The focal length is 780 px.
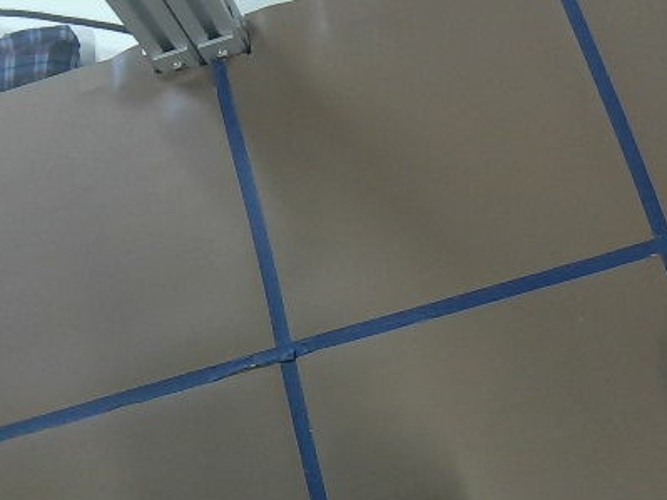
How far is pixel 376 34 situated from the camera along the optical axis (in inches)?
21.10

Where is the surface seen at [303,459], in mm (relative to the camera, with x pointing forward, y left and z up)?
(465, 18, -126)

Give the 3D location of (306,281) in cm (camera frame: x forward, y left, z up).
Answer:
(49.6, 1.7, -2.0)

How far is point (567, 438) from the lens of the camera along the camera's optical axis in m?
0.441

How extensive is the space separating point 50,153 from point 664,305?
417 millimetres

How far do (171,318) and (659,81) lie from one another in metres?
0.347

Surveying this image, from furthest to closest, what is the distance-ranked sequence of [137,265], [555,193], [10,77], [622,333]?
[10,77] → [137,265] → [555,193] → [622,333]

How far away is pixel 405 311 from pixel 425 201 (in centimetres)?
7.3

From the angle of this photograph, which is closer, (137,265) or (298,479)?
(298,479)

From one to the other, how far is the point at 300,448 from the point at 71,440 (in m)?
0.147

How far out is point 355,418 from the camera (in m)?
0.466

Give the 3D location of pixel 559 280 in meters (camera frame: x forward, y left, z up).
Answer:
(0.468, -0.138, -0.018)

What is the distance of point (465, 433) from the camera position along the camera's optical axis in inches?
17.80

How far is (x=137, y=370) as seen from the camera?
50.0 centimetres

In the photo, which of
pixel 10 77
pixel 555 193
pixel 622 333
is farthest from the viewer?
pixel 10 77

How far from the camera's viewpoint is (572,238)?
1.554 ft

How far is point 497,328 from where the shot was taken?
466 mm

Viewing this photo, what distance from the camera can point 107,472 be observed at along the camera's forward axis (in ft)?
1.588

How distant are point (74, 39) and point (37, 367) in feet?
0.898

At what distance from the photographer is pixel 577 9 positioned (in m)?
0.516

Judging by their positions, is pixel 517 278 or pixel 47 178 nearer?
pixel 517 278

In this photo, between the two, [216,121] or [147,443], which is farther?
[216,121]

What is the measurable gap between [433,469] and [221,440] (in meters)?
0.131
